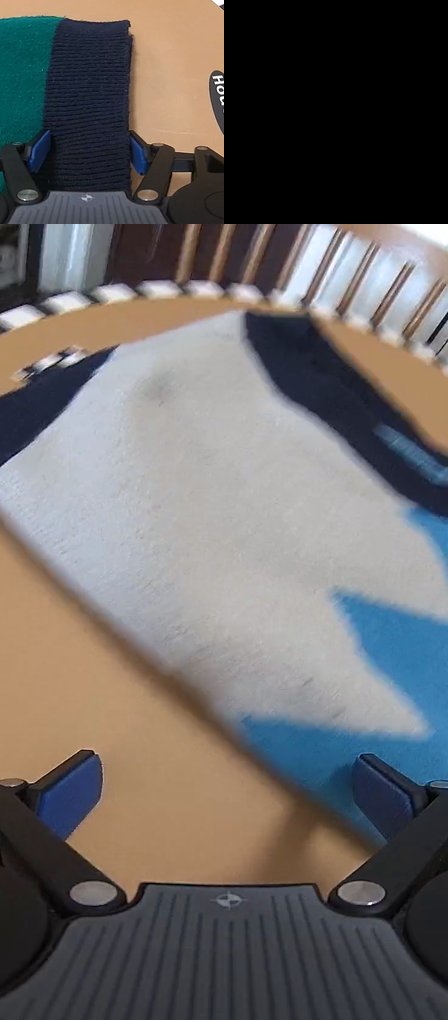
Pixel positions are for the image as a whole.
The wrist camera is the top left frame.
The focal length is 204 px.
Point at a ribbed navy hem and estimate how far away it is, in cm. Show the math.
Pixel: (89, 87)
Endpoints: (44, 104), (129, 106)
Span in the image = √((129 - 44)² + (106 - 104)²) = 85 px
Real span ≈ 7.0 cm
Depth = focal length · real span / span in the image = 204 · 7.0 / 85 = 16.8 cm
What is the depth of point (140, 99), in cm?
19.4
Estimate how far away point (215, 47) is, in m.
0.210
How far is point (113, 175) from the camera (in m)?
0.133
